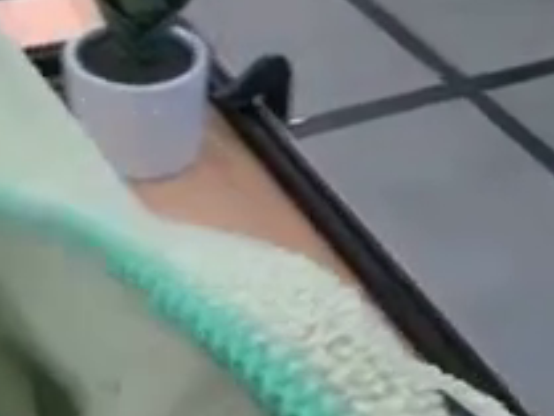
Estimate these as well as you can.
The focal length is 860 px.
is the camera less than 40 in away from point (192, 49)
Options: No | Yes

Yes

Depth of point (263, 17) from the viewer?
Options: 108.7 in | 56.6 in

108.7 in

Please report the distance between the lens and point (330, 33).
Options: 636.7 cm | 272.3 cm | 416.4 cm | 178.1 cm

272.3 cm

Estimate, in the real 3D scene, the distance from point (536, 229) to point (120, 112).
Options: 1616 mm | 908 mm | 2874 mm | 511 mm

1616 mm

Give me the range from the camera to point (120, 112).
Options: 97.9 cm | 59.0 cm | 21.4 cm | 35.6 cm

59.0 cm

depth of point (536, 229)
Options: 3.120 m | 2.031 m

2.031 m

